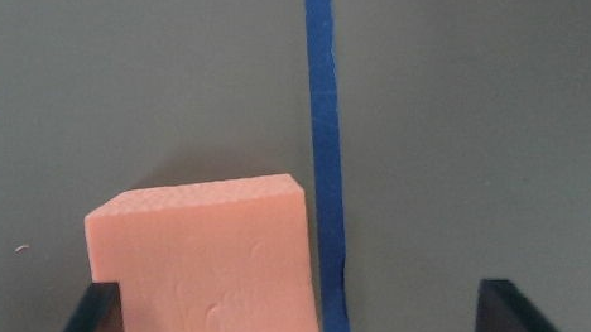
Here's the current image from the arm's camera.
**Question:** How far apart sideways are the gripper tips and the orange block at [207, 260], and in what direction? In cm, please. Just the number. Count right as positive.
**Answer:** -2.3

